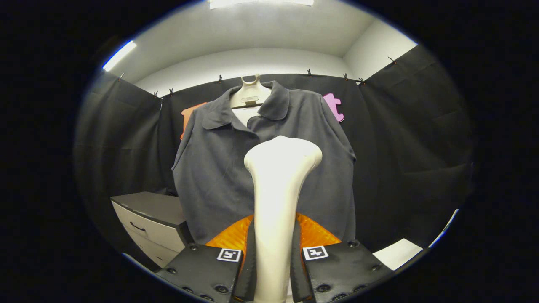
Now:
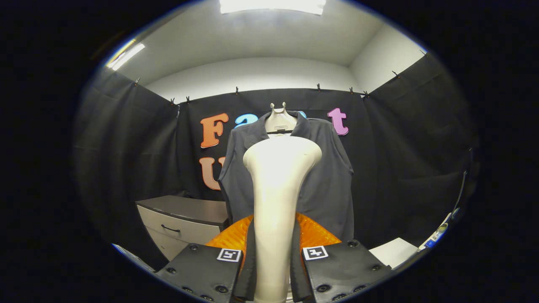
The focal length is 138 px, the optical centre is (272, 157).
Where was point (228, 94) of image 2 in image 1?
[211, 83]
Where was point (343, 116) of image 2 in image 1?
[338, 102]
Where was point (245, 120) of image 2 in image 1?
hidden
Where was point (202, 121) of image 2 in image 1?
[183, 112]
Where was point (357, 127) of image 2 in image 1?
[354, 114]
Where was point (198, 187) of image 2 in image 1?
hidden
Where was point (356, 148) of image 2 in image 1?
[354, 135]
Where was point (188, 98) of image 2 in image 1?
[171, 90]
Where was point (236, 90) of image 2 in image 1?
[220, 78]
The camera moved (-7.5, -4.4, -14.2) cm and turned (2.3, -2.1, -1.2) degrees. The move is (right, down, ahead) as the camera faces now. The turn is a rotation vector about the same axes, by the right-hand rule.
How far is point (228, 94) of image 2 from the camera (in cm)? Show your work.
Same point in image 1: (211, 83)
Lens distortion: too large to triangulate
Estimated depth ≈ 128.3 cm
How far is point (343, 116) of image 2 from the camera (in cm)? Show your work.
Same point in image 1: (338, 102)
Lens distortion: too large to triangulate
Estimated depth ≈ 113.7 cm
